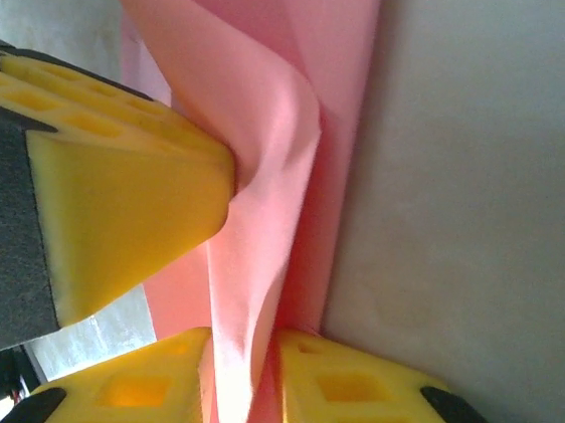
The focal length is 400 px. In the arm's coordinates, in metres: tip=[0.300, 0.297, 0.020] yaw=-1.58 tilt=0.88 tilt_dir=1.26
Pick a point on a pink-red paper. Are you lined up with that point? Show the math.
Pink-red paper: pixel (257, 38)
Where the gripper would land if lowered vertically: (246, 347)
Offset right in the image: about -0.005 m (measured in the arm's xy plane; from this camera angle, the point appears right of the landing spot)
Offset up in the image: about 0.070 m
Image right, in the arm's axes = (cos(yaw), sin(yaw)) = (cos(-1.58), sin(-1.58)) = (-0.009, -1.000)
Image up, in the arm's axes = (-sin(yaw), cos(yaw)) = (1.000, -0.009)
Move = offset right * image right + offset up * image up = -0.005 * (-0.009, -1.000) + 0.070 * (1.000, -0.009) = (0.070, 0.004) m
Goal = tip + move = (0.300, 0.297) + (0.070, 0.004) = (0.370, 0.301) m
Distance to move = sqrt(0.070^2 + 0.004^2) = 0.070 m
Lined up (within 0.02 m)? 0.070 >= 0.02, so no
